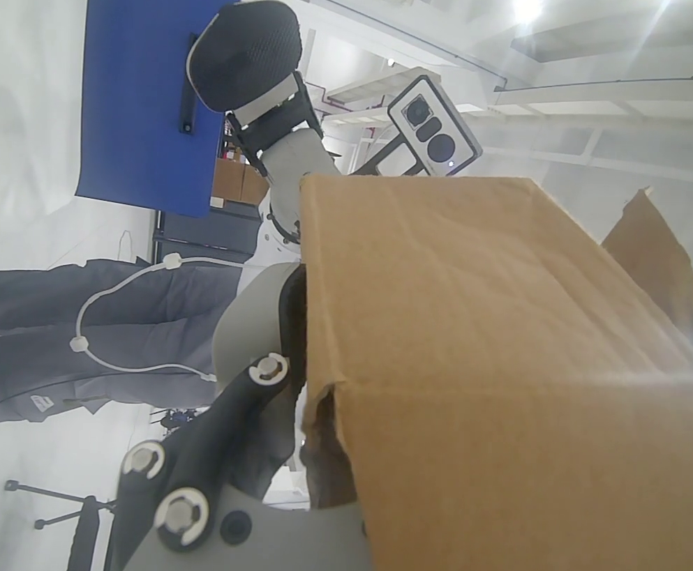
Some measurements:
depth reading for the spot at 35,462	1.58 m
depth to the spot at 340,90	6.93 m
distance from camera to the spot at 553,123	5.28 m
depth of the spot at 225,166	0.69 m
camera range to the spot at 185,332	0.82 m
